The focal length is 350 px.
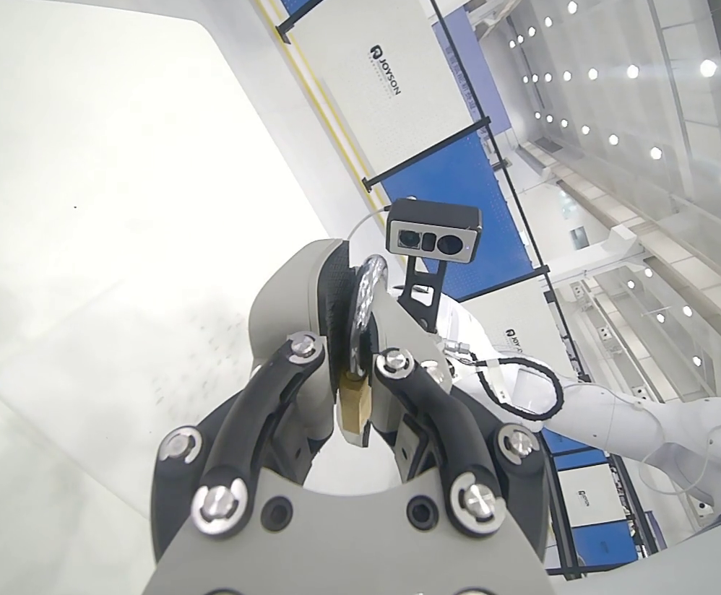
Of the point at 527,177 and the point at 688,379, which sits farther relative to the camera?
the point at 527,177

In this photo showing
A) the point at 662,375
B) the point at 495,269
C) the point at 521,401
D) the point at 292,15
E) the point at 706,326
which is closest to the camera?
the point at 521,401

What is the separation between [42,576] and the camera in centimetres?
20.3

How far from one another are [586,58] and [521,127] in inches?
62.51

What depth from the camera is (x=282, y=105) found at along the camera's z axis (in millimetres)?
2255

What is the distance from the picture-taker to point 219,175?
1.532ft

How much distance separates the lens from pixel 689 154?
13.054 ft

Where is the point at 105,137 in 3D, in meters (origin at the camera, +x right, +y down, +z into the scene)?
(-0.257, -0.160, 0.327)

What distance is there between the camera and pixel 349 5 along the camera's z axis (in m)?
2.439

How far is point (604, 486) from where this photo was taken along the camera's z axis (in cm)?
417.1

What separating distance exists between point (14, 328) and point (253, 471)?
271 mm

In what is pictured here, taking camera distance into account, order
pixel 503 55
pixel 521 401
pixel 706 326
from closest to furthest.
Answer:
pixel 521 401 → pixel 706 326 → pixel 503 55

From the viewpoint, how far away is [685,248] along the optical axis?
14.696ft

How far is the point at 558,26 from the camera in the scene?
516.3 cm

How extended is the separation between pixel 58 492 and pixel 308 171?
7.567ft

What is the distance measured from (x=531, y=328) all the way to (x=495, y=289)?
0.605 m

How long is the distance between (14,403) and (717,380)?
6.314 m

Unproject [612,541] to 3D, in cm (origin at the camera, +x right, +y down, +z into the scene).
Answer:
(295.6, 287.6, 398.2)

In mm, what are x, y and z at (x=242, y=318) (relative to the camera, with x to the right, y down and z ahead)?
(-145, 25, 426)

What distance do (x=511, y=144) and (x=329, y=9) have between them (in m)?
4.968

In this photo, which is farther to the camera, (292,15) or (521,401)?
(292,15)

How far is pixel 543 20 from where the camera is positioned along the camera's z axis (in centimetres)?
545.5

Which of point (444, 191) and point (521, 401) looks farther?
point (444, 191)
